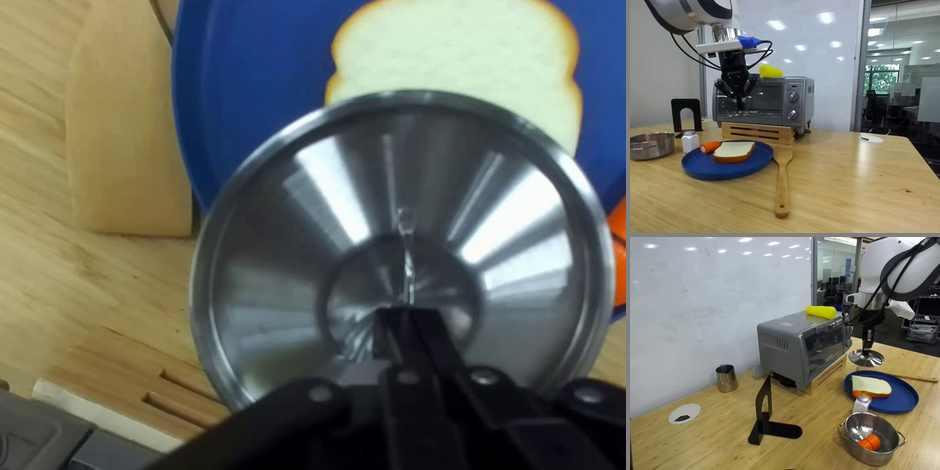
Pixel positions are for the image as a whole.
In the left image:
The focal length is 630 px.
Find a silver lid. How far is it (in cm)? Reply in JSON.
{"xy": [505, 229], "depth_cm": 17.3}
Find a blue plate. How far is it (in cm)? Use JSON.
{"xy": [258, 57], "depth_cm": 28.5}
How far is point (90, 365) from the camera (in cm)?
31.6
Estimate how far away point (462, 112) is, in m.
0.164
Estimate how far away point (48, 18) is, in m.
0.294
